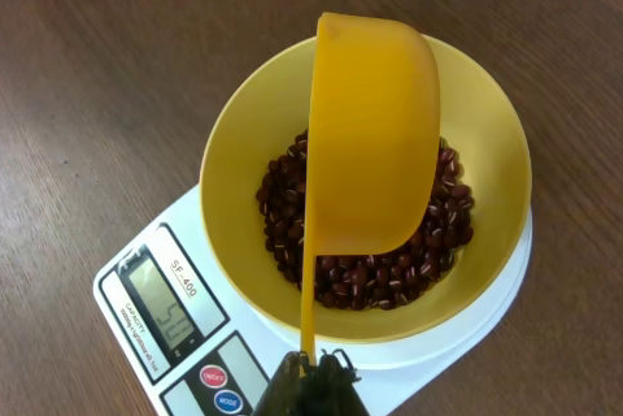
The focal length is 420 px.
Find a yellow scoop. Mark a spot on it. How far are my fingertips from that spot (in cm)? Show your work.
Where the fingertips would meet: at (314, 375), depth ~ 9.5 cm
Yellow scoop: at (375, 98), depth ~ 10.0 cm
Ahead = object depth - fingertip depth = 10.0 - 9.5 = 0.5 cm
Right of the fingertips ~ 1.4 cm
Down from the fingertips ~ -6.4 cm
Distance = sqrt(ahead**2 + right**2 + down**2) = sqrt(0.5**2 + 1.4**2 + (-6.4)**2) = 6.6 cm
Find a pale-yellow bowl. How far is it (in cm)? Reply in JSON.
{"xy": [262, 117], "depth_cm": 18.8}
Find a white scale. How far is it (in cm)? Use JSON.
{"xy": [205, 350], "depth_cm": 21.4}
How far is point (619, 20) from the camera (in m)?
0.237
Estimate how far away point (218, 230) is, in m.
0.165
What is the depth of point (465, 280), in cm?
15.8
